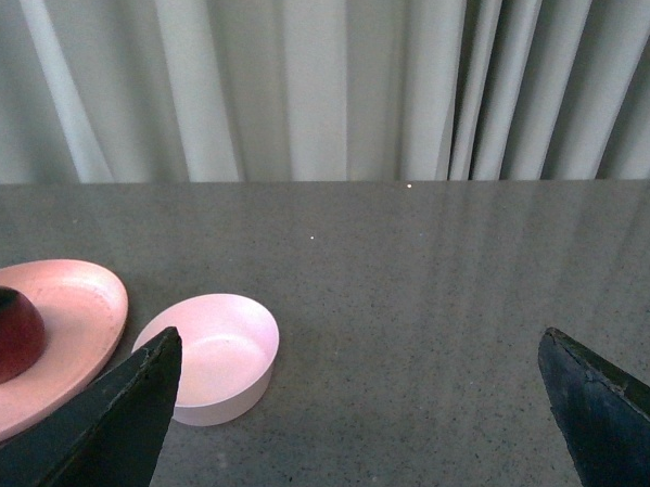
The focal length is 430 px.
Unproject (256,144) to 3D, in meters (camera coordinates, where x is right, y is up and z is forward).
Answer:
(-0.117, 0.169, 0.738)

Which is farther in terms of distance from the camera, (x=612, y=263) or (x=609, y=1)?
(x=609, y=1)

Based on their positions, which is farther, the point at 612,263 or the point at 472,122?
the point at 472,122

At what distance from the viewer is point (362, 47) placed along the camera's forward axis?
2.037ft

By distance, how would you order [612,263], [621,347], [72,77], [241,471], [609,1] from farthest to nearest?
[72,77]
[609,1]
[612,263]
[621,347]
[241,471]

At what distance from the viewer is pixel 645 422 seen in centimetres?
7.1

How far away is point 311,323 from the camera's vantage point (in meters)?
0.448

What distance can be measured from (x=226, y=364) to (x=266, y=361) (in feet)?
0.136

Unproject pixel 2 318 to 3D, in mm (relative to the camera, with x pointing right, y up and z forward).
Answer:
(-283, -66, 375)

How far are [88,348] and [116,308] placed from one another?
0.173ft

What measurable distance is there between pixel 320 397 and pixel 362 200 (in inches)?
15.21

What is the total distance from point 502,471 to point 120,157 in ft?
2.305

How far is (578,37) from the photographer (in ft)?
1.902

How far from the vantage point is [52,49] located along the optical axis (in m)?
0.614

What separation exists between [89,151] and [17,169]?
5.98 inches

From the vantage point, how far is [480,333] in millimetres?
433

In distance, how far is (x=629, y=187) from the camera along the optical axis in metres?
0.720

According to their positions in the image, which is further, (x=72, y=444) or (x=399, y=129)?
(x=399, y=129)

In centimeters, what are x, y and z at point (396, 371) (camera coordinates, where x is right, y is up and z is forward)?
(6.5, -11.6, 39.3)

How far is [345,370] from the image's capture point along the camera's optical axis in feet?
1.294

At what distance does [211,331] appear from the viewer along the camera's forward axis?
1.407 feet

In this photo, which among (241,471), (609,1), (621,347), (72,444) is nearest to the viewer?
(72,444)

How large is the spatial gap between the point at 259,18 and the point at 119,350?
48.7 centimetres
